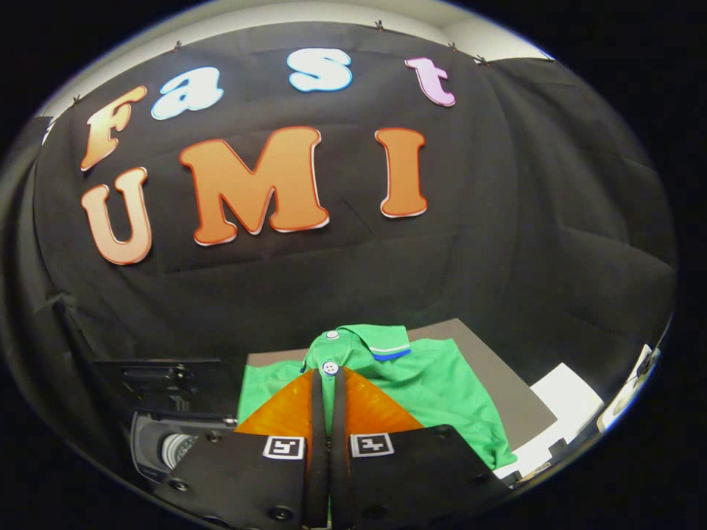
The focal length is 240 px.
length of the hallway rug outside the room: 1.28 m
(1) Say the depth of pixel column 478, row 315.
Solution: 95 cm
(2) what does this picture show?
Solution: a gripper at a green collared shirt in front of a black backdrop with big colourful letters on it.
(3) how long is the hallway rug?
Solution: 1.28 m
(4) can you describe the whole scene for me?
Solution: a gripper with orange fingers and black and white square markers reaches toward a green polo shirt laid out on a flat greyish-brown surface. behind it hangs a black cloth backdrop with big colourful letters spelling "fast umi". the view is rounded and dark at the edges, like a fisheye lens.
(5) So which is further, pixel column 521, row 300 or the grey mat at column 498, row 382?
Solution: Pixel column 521, row 300
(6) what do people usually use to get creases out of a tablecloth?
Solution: an iron or a steamer
